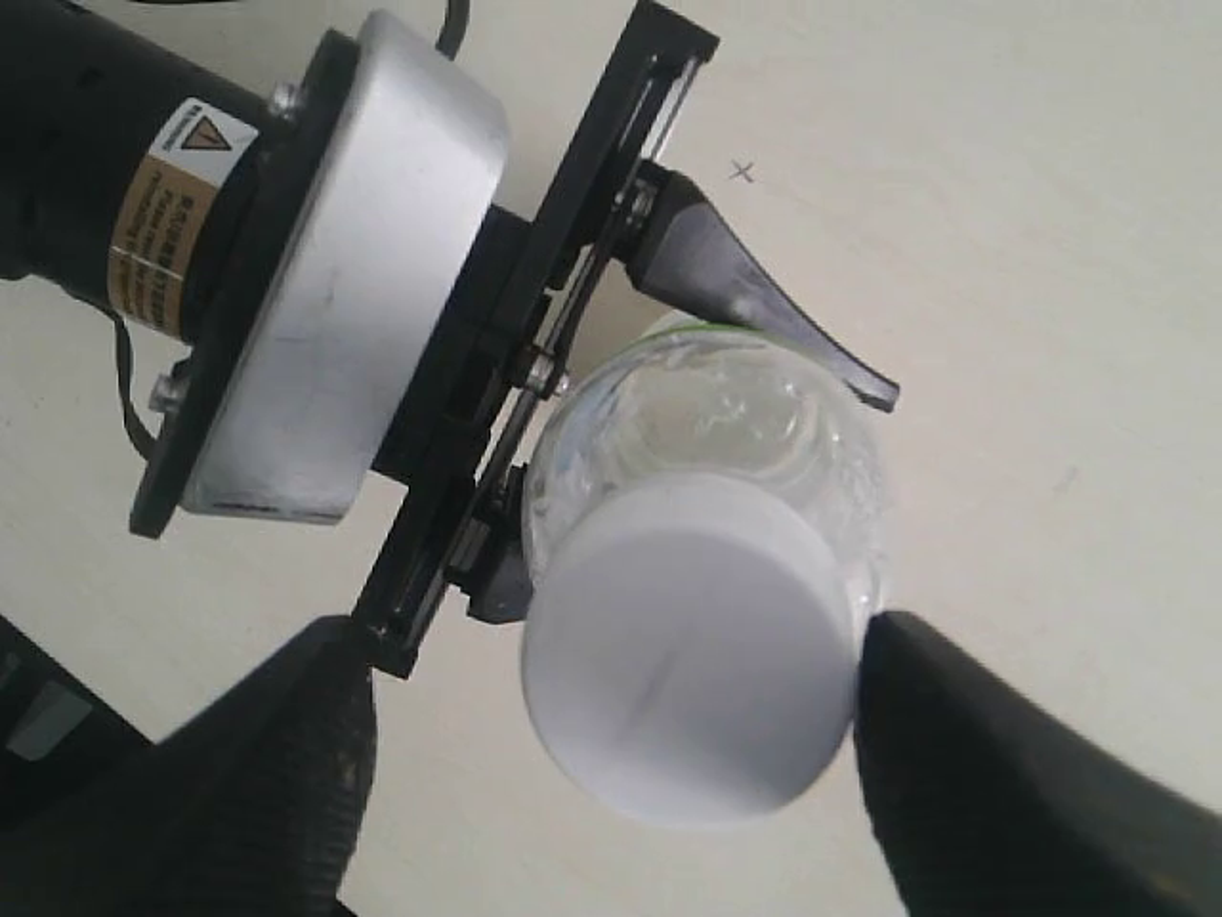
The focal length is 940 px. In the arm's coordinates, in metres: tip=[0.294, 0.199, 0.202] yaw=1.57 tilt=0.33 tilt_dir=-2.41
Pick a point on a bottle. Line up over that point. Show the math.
Bottle: pixel (707, 501)
Going straight down, the gripper lands at: (619, 686)
Error right in the picture ≈ 0.011 m
Error up in the picture ≈ 0.025 m
Picture right, in the arm's axes = (cos(yaw), sin(yaw)) = (cos(1.57), sin(1.57)) = (0.001, 1.000)
Picture up, in the arm's axes = (-sin(yaw), cos(yaw)) = (-1.000, 0.001)
Move = error right × picture right + error up × picture up = 0.011 × (0.001, 1.000) + 0.025 × (-1.000, 0.001) = (-0.025, 0.011) m
Goal = tip + move = (0.294, 0.199) + (-0.025, 0.011) = (0.269, 0.210) m
Distance to move = √((-0.025)² + 0.011²) = 0.027 m
Lined up before moving (within 0.02 m)? 0.027 ≥ 0.02, so no
